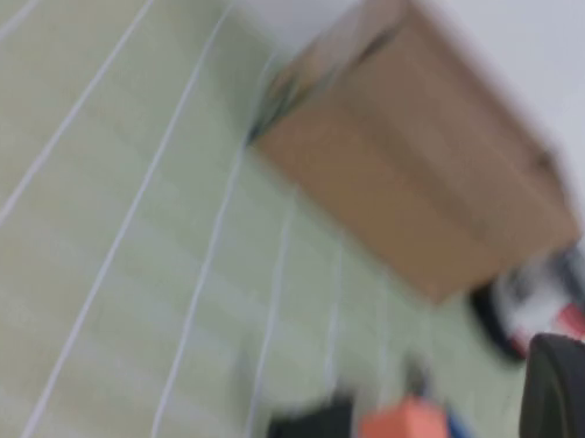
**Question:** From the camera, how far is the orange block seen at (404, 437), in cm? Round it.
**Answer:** 40 centimetres

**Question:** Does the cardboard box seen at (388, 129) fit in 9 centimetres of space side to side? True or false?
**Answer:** False

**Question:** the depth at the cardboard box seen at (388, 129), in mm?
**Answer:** 448 millimetres

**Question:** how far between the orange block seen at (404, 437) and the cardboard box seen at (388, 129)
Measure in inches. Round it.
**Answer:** 7 inches

